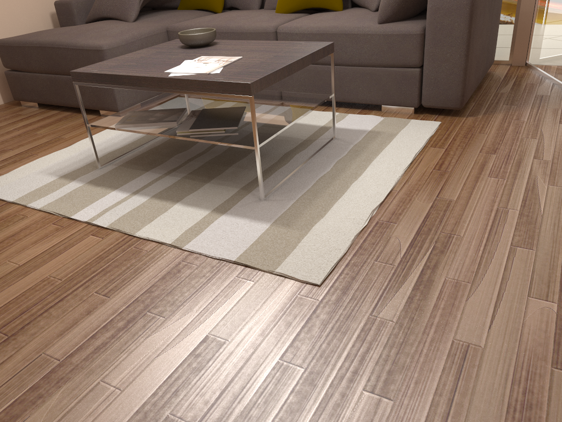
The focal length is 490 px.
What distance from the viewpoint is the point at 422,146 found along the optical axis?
106 inches

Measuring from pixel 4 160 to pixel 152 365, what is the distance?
224 centimetres

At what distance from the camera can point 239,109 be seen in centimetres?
262

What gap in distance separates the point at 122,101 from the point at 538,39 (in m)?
3.22

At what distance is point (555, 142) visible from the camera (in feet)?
8.60

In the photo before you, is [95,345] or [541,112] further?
[541,112]

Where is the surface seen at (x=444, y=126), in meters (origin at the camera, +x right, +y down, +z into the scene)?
(0.99, -0.51, 2.95)

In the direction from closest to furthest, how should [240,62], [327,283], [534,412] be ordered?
[534,412], [327,283], [240,62]

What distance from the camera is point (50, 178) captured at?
8.88 feet

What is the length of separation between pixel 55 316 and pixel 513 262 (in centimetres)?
161

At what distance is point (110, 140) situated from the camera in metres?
3.18

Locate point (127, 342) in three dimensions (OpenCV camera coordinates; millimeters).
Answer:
(-483, 413, 1528)

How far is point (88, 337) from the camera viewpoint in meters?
1.56

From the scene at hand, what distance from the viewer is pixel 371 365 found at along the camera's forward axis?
54.0 inches

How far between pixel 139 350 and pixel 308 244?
0.75 meters

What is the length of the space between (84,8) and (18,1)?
0.56 meters

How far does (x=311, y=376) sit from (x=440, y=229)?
902 millimetres

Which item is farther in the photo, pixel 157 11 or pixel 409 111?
pixel 157 11

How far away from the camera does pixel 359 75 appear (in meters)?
3.23

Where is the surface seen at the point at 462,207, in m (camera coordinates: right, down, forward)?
(0.78, -0.01, 2.09)

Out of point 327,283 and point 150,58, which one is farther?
point 150,58

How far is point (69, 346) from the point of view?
1532mm

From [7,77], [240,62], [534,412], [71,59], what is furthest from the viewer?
[7,77]
